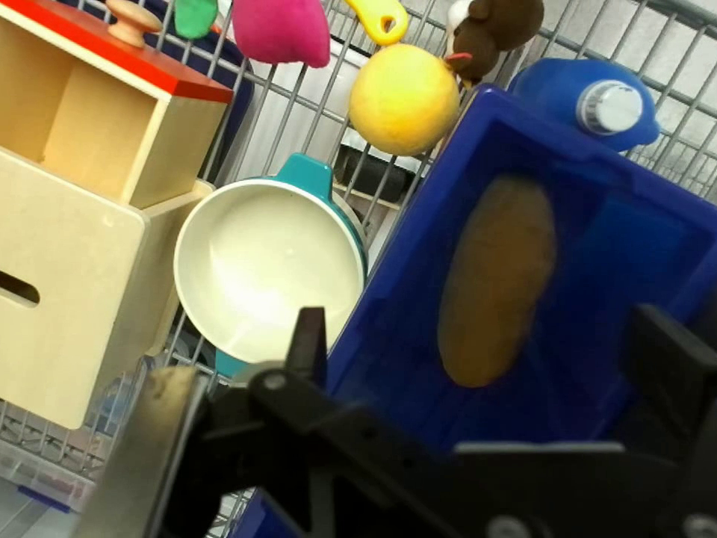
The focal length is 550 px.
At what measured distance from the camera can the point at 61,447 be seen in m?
0.511

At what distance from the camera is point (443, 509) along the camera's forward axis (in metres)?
0.072

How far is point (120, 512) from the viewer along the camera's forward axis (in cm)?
8.2

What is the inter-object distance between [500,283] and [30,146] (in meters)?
0.330

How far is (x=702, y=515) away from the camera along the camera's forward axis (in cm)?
7.0

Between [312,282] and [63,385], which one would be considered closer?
[63,385]

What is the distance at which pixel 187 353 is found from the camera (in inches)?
18.35

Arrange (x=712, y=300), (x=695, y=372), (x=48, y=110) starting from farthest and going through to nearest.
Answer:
(x=48, y=110) > (x=712, y=300) > (x=695, y=372)

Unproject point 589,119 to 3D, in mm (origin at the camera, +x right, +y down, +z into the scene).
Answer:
(107, -69, 250)

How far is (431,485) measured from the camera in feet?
0.256

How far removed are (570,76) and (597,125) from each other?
41 mm

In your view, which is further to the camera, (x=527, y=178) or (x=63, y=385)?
(x=63, y=385)

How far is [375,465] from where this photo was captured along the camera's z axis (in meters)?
0.083

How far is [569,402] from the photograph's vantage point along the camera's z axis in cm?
31.2

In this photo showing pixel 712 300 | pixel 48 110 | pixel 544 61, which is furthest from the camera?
pixel 48 110

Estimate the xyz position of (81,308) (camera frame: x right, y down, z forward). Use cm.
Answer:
(-16.0, 2.3, 32.5)

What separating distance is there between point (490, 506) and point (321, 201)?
0.276 meters

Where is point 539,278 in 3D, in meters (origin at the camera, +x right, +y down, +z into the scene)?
(0.110, 0.006, 0.328)

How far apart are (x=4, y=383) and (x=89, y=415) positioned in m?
0.053

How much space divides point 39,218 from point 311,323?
0.239 m

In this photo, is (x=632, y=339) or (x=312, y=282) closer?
(x=632, y=339)

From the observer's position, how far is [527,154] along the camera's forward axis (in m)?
0.285

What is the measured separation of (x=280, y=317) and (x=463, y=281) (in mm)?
156
